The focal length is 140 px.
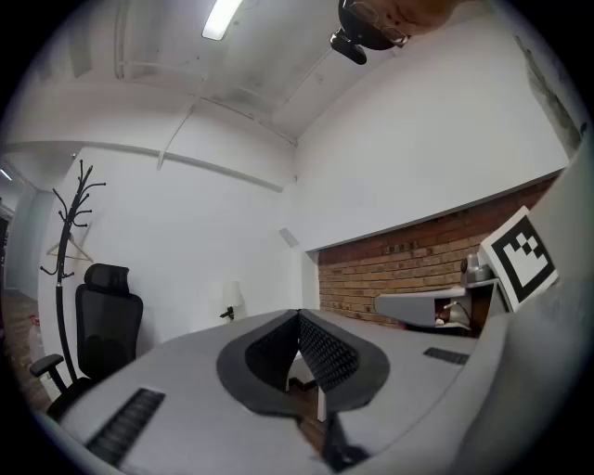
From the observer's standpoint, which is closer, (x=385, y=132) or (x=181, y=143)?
(x=385, y=132)

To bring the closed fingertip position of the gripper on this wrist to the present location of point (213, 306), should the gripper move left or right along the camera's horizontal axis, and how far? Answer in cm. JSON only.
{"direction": "left", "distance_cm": 66.7}

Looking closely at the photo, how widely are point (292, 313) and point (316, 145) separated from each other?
1.93 meters

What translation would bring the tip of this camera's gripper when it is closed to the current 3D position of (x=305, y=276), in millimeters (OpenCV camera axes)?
(73, 328, 1241)

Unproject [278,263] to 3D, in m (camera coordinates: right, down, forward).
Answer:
(-0.189, 0.267, 1.388)

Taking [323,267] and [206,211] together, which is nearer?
[206,211]

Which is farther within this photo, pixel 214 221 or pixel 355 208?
pixel 214 221

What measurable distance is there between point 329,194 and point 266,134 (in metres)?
1.38

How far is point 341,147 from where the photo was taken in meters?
1.22

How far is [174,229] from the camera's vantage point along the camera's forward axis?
909 mm

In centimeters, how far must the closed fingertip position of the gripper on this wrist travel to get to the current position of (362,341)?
5.8

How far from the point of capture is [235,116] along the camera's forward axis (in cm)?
144.7

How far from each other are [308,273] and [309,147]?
1604 millimetres

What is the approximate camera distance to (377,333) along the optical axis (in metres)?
0.06

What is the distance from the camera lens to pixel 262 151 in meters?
1.57

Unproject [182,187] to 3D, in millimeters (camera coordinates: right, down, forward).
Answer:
(-1031, -446, 1004)

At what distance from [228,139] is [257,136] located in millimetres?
424

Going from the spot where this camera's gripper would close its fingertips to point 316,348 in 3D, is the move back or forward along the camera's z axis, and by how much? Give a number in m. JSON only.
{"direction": "back", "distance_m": 0.031}

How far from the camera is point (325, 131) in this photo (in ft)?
4.82

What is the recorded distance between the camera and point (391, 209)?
794mm

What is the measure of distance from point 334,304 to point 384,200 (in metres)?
0.96

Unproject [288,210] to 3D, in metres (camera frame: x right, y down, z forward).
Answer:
(-0.099, -0.289, 1.447)

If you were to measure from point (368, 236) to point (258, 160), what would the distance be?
1.45 m

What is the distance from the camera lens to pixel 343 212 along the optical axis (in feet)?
3.60

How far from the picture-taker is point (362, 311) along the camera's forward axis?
952mm
